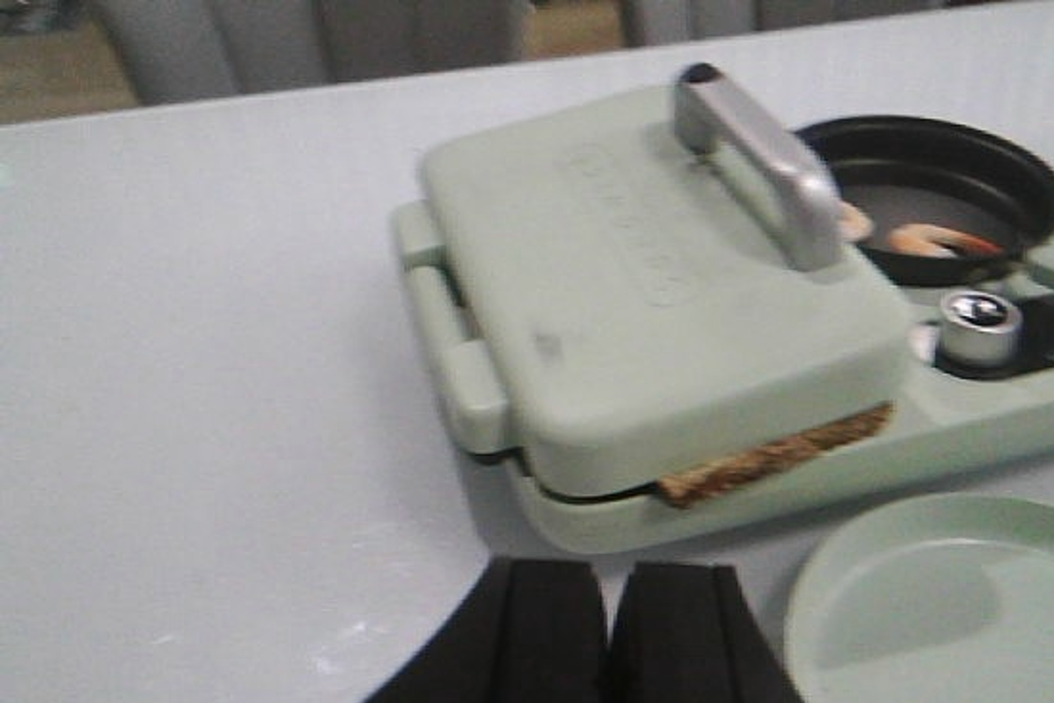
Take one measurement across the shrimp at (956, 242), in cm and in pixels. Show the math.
True size ≈ 5.7 cm
Endpoints: (888, 237), (998, 246)
Apparent size = √((998 − 888)² + (246 − 237)²) = 110 px
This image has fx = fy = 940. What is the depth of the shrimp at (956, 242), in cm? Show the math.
Depth = focal length × true size / apparent size = 940 × 5.7 / 110 = 48.7 cm
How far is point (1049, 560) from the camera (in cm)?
40.7
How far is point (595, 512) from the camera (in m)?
0.362
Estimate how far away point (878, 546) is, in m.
0.407
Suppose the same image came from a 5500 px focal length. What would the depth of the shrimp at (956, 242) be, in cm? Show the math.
Depth = focal length × true size / apparent size = 5500 × 5.7 / 110 = 285.0 cm
